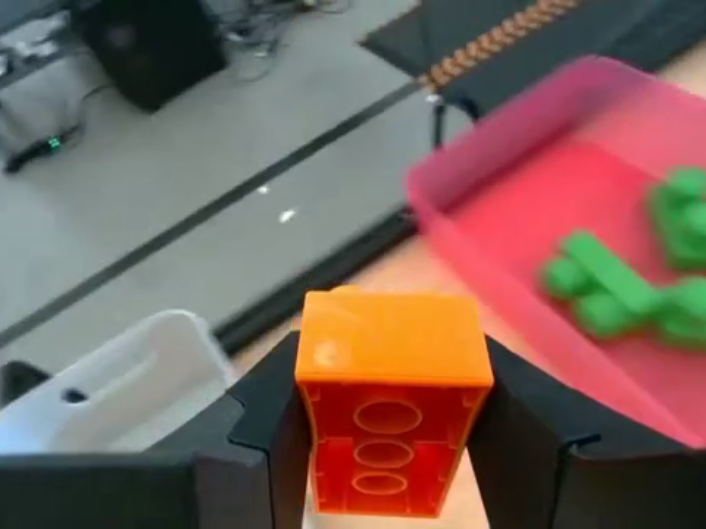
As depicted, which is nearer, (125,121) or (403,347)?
(403,347)

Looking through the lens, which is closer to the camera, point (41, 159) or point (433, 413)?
point (433, 413)

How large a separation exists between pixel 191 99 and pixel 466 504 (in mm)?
2168

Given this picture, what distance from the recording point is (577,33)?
1550mm

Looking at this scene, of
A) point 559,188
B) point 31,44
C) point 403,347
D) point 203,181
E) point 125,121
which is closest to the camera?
point 403,347

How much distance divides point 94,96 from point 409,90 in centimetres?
158.1

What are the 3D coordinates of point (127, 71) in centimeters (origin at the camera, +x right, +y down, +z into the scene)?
(-95.9, -82.1, 199.2)

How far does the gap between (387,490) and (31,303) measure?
1.822 metres

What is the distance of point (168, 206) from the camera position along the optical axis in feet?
5.582

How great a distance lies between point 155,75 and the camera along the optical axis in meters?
2.055

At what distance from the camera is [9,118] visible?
7.651ft

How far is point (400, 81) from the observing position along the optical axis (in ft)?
6.084

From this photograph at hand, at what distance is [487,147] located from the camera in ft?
1.175

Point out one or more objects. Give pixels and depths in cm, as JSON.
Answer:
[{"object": "small orange studded plastic brick", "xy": [384, 397], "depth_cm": 7.7}]

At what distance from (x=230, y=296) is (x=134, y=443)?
1113 millimetres

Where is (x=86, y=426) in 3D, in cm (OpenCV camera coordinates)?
(-17.4, 10.6, 30.3)

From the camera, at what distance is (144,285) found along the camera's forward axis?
1510 mm

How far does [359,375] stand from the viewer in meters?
0.074
